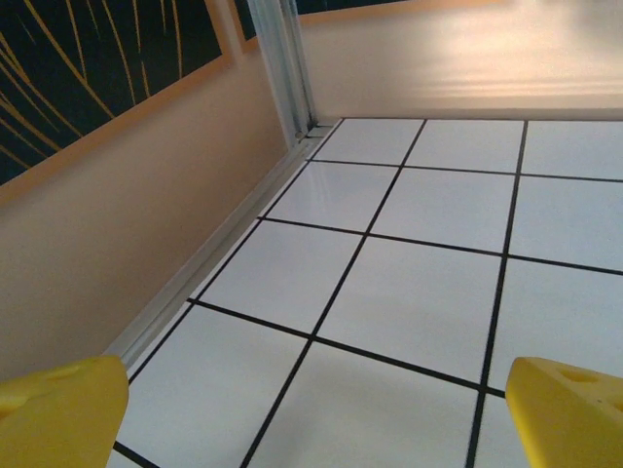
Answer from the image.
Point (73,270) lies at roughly 28.3 cm from the camera.
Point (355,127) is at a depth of 44.9 cm.
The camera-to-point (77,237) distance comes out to 28.5 cm.
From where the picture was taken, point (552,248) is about 25.4 cm away.
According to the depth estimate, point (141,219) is 33.1 cm from the camera.
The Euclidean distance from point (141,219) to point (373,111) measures 31.0 cm.
